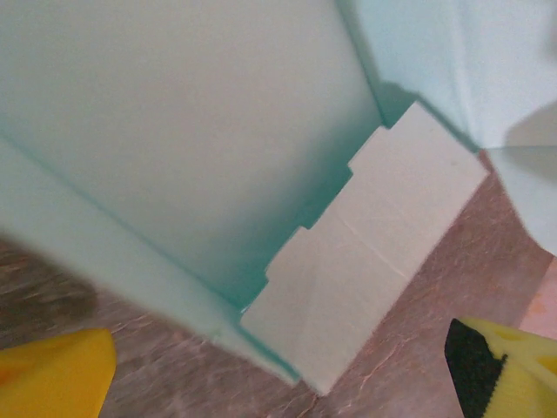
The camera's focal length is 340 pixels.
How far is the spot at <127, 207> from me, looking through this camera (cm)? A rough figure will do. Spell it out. ten centimetres
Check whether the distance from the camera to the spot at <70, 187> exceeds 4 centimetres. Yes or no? yes
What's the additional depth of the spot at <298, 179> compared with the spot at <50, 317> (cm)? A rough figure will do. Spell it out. four centimetres
